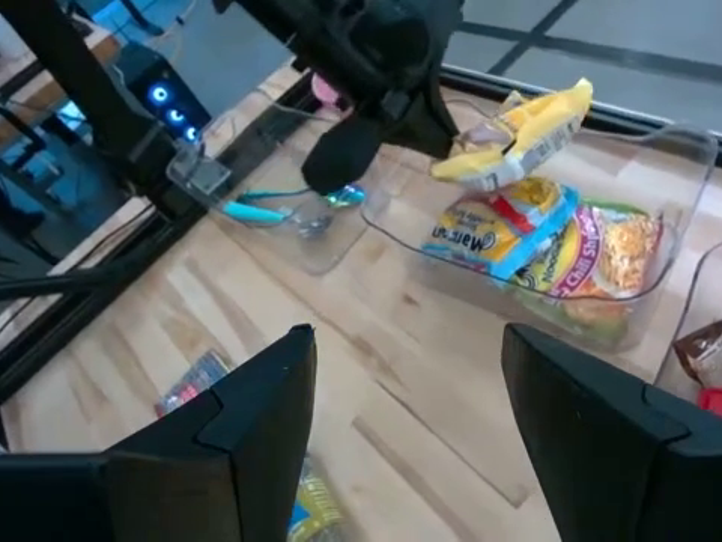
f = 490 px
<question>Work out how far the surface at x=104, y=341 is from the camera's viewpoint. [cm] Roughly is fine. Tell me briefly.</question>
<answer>65 cm from the camera.</answer>
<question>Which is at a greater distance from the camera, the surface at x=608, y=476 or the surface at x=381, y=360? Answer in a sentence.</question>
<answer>The surface at x=381, y=360 is further.</answer>
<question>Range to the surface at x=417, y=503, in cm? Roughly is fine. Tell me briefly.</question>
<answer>Looks like 39 cm.</answer>
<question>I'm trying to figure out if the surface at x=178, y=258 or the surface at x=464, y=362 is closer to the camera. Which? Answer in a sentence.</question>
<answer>The surface at x=464, y=362 is closer to the camera.</answer>
